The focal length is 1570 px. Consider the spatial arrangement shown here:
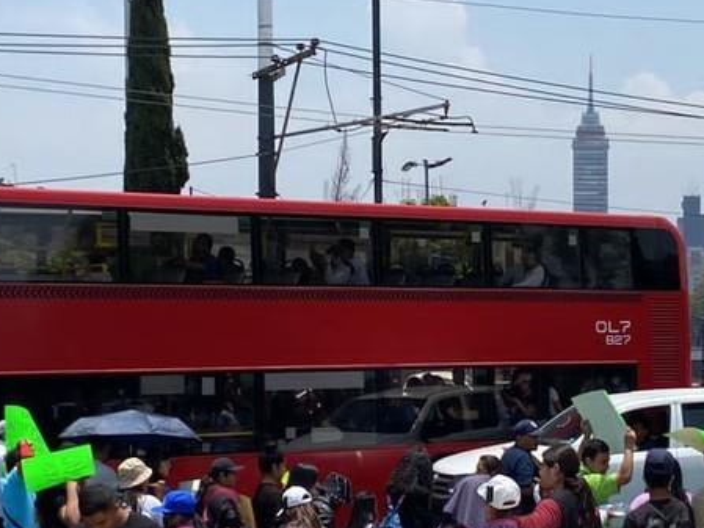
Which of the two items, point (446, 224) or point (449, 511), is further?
point (446, 224)

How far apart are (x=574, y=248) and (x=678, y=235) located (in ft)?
5.13

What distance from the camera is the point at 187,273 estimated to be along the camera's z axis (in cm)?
1721

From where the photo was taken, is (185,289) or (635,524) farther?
(185,289)

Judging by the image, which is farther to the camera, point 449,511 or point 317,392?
point 317,392

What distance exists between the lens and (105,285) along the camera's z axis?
16.7 meters

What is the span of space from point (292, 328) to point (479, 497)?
352 inches

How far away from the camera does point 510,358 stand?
19.0 meters

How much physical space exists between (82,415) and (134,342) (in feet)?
3.12

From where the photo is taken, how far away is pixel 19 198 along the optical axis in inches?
642

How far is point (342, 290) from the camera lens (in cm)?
1809

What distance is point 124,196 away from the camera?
16.9 meters

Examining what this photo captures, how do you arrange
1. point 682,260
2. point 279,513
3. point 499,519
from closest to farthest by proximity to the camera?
point 499,519 < point 279,513 < point 682,260

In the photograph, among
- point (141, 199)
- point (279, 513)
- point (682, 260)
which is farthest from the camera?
point (682, 260)

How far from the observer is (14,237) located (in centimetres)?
1632

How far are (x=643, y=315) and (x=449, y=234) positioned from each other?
303 cm

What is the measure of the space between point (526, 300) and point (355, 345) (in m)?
2.44

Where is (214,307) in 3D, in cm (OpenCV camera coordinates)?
(-150, 48, 1728)

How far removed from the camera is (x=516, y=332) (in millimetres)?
19063

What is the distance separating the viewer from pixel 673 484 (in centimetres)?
821

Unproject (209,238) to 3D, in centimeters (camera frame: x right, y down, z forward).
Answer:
(-156, -27, 1735)

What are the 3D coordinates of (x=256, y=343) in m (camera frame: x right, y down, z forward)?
(-1.05, 0.89, 17.44)

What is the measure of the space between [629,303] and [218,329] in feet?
18.7
